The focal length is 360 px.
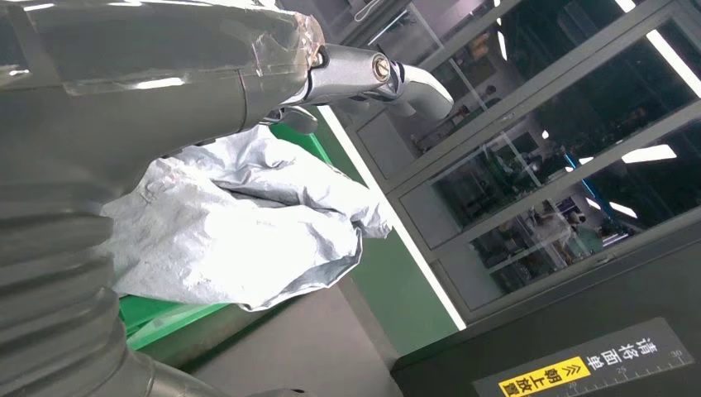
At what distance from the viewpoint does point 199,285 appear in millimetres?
177

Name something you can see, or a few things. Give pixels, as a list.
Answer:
- parcel (240, 224)

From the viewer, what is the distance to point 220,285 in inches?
7.21

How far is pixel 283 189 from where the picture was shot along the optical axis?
0.269 m

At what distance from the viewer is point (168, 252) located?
177mm

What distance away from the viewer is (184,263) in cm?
17.7

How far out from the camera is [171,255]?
177mm
